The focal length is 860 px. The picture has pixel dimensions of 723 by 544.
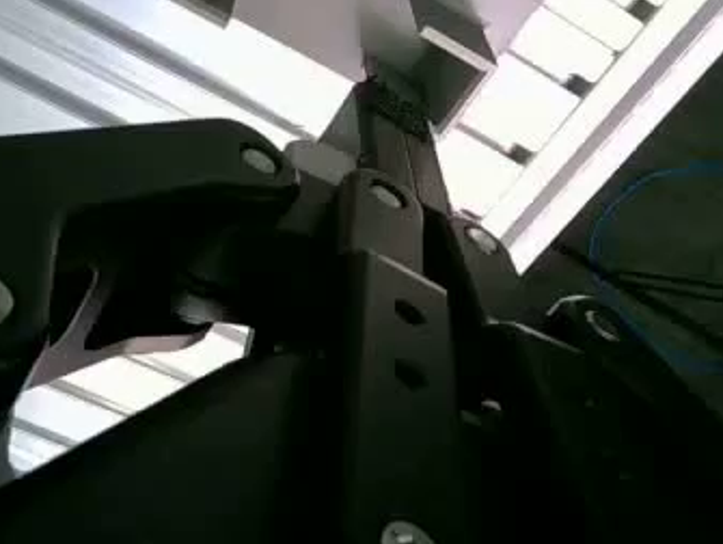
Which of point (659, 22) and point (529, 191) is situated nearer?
point (659, 22)

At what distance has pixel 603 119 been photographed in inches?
14.73

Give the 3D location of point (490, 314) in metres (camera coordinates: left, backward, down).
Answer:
(-0.017, -0.115, 0.005)

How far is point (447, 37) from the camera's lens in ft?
0.99

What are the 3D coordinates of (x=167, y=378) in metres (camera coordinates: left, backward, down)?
(0.104, -0.455, 0.056)

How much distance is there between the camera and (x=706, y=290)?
1506 millimetres

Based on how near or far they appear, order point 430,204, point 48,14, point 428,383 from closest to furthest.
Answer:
point 428,383
point 430,204
point 48,14

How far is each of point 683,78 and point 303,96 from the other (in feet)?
0.53

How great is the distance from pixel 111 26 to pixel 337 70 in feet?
0.31

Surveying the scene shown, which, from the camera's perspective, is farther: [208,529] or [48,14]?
[48,14]

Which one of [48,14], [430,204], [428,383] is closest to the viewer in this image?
[428,383]

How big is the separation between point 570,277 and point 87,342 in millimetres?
1421

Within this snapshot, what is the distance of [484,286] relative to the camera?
0.12m

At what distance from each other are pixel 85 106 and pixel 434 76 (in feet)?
0.49

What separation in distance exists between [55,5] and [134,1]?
0.03 meters

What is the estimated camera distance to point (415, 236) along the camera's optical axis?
12.2 cm

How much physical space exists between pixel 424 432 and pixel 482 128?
307 mm

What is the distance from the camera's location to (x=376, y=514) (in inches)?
2.80

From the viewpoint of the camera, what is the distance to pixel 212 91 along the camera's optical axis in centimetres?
35.8

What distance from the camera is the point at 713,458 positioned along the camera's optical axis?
0.334ft

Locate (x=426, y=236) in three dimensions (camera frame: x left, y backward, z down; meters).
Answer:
(-0.010, -0.134, -0.006)

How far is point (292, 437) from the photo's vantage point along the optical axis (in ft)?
0.27

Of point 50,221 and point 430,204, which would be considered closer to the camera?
point 50,221
